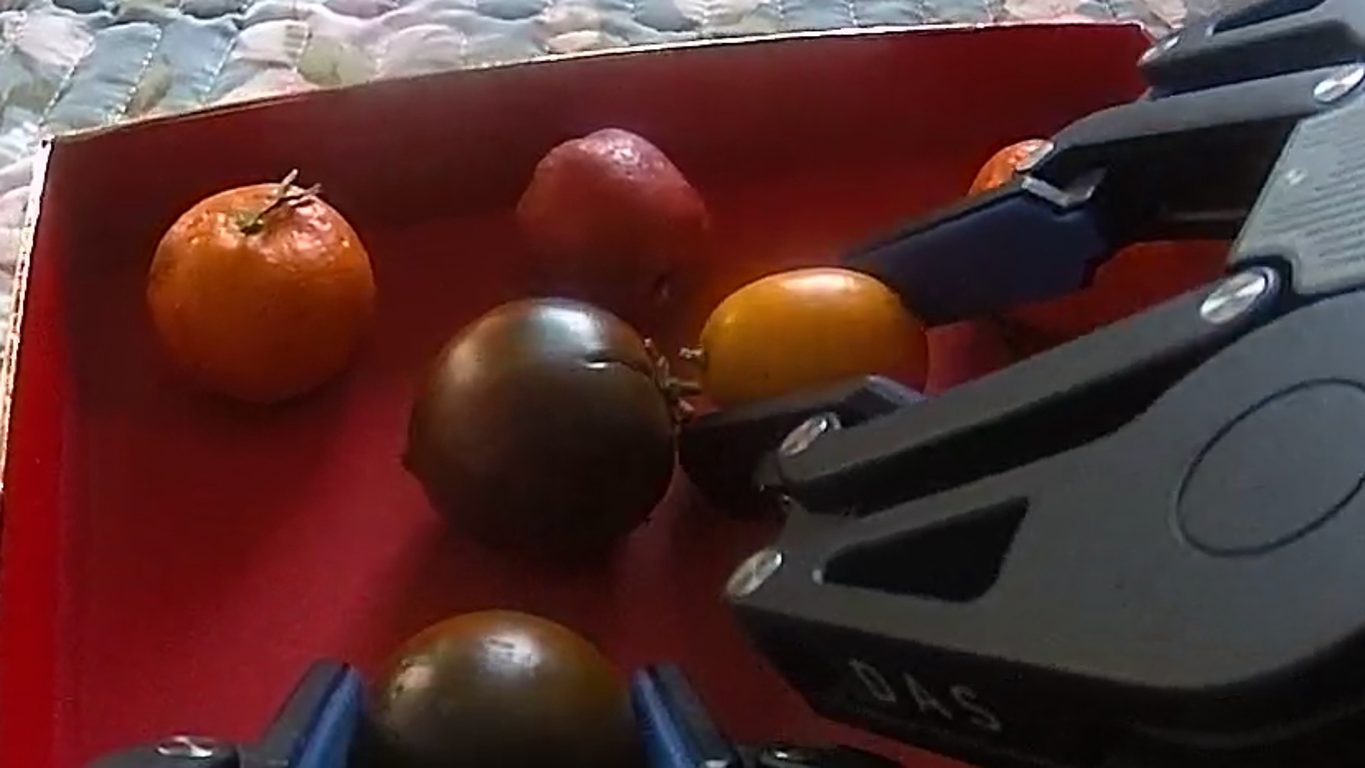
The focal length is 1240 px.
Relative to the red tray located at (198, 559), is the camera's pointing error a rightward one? Yes.
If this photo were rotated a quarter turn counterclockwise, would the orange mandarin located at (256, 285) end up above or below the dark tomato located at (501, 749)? Below.
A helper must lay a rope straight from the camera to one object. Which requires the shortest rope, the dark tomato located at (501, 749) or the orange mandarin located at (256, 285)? The dark tomato.
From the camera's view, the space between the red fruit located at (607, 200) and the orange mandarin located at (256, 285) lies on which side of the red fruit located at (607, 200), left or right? Left.
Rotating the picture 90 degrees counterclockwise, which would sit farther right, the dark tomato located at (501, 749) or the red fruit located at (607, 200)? The dark tomato.
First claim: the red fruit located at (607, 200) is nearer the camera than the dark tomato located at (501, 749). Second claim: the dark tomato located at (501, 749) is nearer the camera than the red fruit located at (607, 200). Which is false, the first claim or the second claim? The first claim.
